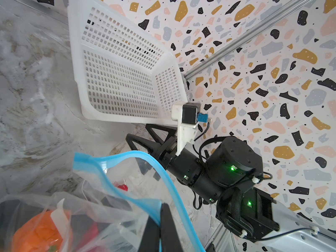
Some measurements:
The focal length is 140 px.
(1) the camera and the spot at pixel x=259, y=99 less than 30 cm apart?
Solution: no
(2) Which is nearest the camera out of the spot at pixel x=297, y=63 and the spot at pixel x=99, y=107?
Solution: the spot at pixel x=99, y=107
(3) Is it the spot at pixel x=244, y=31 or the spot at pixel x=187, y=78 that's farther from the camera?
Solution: the spot at pixel x=187, y=78
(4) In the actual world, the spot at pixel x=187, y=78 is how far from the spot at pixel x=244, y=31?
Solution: around 31.8 cm
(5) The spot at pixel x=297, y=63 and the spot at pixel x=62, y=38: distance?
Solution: around 80.3 cm
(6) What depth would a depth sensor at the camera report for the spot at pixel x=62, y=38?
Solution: around 33.5 cm
